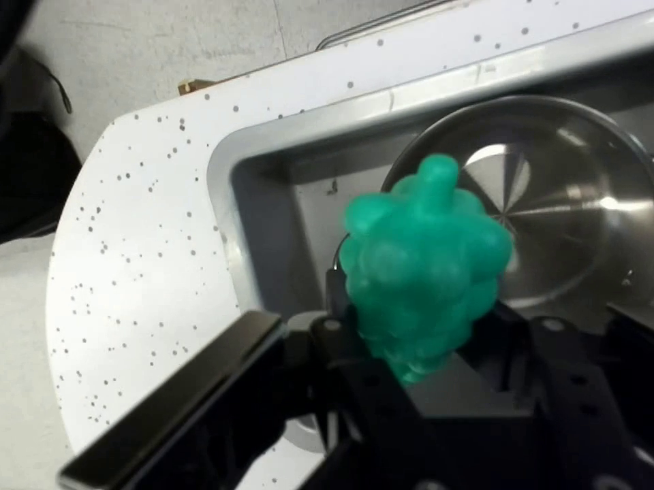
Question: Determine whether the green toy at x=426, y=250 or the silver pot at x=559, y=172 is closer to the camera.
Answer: The green toy.

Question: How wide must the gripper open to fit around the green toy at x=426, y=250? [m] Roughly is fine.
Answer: 0.04 m.

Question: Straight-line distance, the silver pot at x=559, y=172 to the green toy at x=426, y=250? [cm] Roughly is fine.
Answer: 17 cm.

